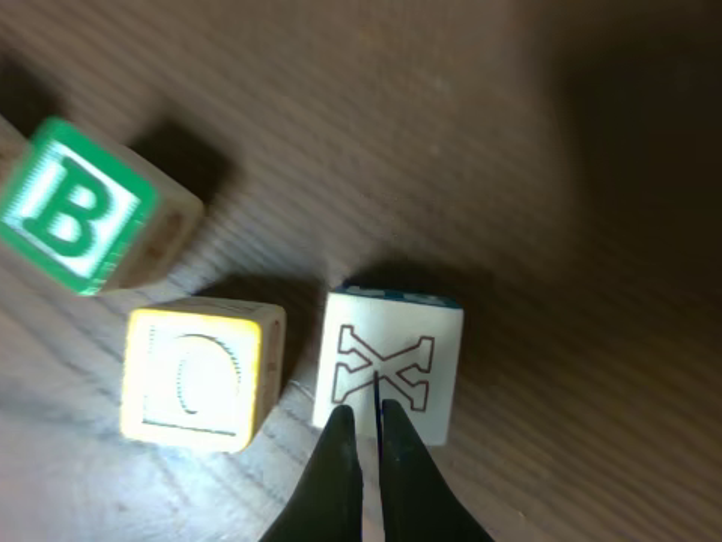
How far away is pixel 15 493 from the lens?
14.0cm

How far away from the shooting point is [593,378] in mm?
134

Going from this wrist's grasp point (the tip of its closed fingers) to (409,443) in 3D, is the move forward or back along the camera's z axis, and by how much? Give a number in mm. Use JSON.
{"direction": "back", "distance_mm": 20}

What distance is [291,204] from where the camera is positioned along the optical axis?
135 mm

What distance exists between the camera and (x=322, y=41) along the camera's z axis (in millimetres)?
134

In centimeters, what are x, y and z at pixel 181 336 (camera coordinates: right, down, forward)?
(-4.0, 1.4, 10.7)

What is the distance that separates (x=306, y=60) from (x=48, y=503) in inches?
5.78

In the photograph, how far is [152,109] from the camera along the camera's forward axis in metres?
0.136

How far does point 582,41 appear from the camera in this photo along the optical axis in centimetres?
13.2

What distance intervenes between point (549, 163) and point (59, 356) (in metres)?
0.148

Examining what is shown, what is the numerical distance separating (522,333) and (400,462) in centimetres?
7.6

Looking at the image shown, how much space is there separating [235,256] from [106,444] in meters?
0.066

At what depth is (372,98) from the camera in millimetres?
134

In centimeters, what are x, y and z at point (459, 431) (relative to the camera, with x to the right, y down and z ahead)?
(2.7, 4.4, 13.5)

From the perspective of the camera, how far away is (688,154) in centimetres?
13.1

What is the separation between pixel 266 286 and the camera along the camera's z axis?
0.136 metres

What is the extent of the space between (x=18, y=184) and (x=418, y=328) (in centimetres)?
9.5

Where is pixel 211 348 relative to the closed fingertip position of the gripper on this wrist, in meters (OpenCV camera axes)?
(-0.031, -0.017, 0.011)

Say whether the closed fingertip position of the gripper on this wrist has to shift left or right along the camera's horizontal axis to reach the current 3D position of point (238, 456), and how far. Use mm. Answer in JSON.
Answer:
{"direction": "left", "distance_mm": 33}

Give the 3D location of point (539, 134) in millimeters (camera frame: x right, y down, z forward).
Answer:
(48, -37, 133)

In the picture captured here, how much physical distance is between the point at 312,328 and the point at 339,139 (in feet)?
0.174

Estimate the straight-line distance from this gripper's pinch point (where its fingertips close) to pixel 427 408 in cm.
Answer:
2.2
